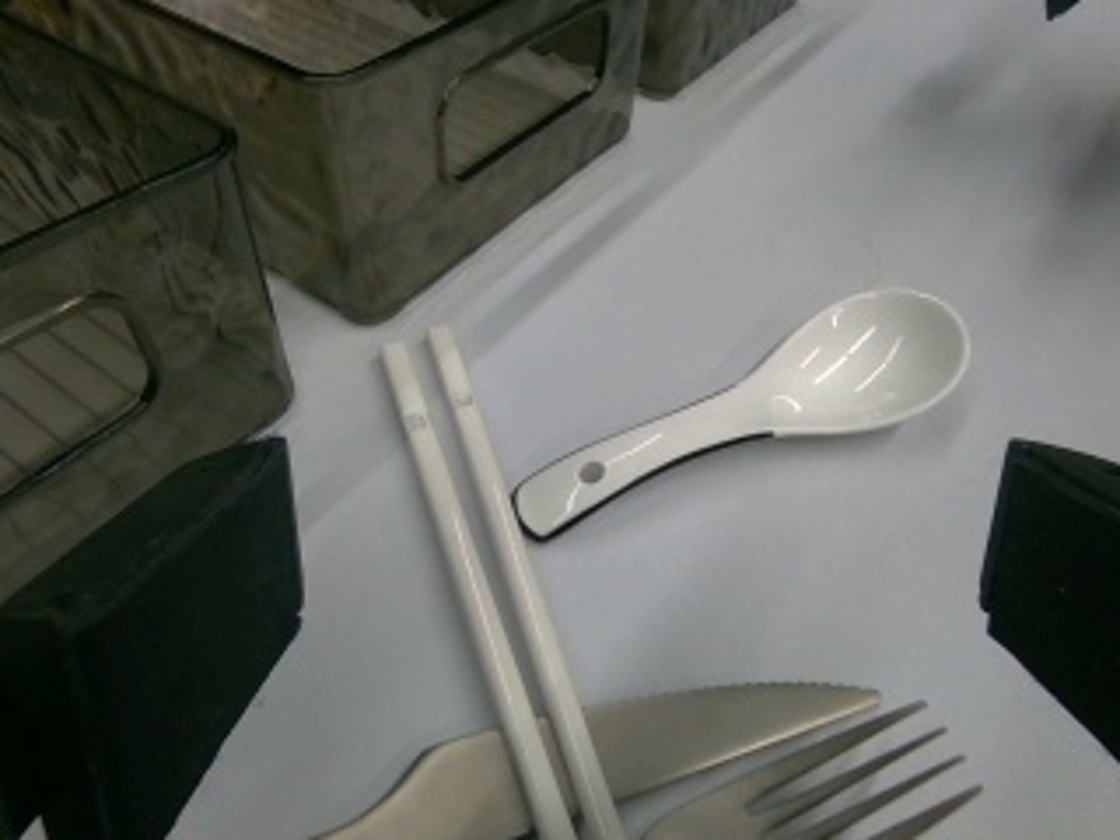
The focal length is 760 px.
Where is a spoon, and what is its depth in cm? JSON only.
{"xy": [869, 362], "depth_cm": 21.9}
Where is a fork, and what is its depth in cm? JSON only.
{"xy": [761, 796], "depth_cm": 15.4}
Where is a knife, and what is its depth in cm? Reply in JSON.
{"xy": [663, 736], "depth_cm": 15.9}
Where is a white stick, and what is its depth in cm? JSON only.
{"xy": [477, 603], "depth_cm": 17.5}
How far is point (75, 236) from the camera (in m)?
0.131
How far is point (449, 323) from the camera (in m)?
0.232
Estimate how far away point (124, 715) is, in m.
0.063
